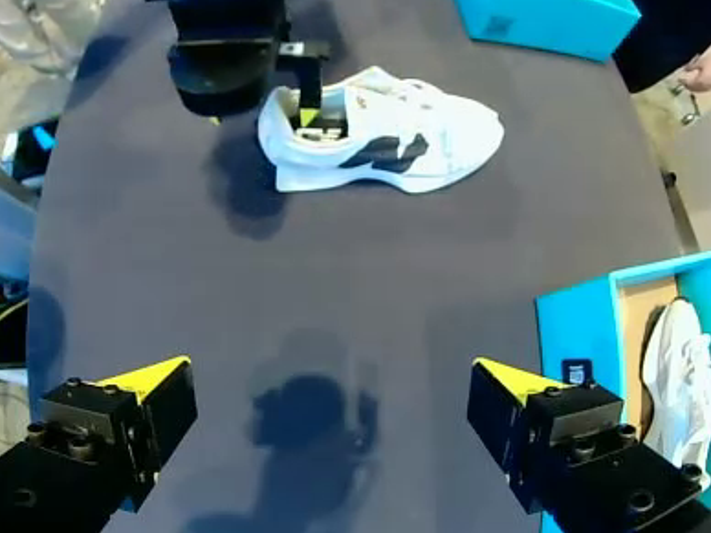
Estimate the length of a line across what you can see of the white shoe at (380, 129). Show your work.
True size ≈ 12.8 cm
Edge pixels: (380, 68), (380, 182)
Size in the image = 182 - 68 = 114 px
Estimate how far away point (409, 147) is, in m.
0.40
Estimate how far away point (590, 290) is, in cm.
31.1
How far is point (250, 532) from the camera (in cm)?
32.1
